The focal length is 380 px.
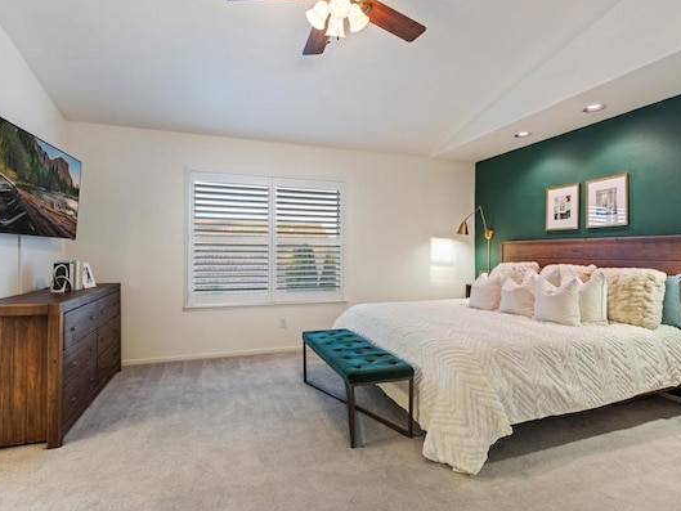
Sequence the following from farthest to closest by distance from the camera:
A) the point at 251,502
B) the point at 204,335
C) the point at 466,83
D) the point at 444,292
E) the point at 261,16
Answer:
the point at 444,292 → the point at 204,335 → the point at 466,83 → the point at 261,16 → the point at 251,502

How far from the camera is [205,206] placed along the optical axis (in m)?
4.25

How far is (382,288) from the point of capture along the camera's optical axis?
5.07m

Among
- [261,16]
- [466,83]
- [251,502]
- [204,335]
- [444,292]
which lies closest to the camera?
[251,502]

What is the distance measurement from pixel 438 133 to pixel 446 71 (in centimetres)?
120

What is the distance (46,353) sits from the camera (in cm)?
232

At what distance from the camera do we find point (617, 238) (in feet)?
11.6

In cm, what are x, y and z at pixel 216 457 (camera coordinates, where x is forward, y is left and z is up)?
(223, 72, -118)

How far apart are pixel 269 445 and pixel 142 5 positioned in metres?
2.99

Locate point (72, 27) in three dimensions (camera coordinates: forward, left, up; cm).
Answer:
(266, 189, 161)

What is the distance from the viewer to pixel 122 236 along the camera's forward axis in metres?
3.99

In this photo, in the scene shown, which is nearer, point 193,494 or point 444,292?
point 193,494

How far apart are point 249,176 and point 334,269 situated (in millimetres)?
1526

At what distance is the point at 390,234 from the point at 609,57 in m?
2.88

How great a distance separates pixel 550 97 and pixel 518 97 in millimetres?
388

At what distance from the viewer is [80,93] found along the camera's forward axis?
3.37 m

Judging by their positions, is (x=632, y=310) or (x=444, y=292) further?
(x=444, y=292)

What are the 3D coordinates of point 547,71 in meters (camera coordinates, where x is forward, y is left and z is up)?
(3.31, -1.79, 1.59)

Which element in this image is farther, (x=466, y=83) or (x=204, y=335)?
(x=204, y=335)

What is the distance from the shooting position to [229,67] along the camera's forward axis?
3.17m

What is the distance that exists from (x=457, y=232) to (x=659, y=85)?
2.69 m

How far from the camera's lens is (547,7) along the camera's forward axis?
275 centimetres

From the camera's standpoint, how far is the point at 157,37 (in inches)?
110
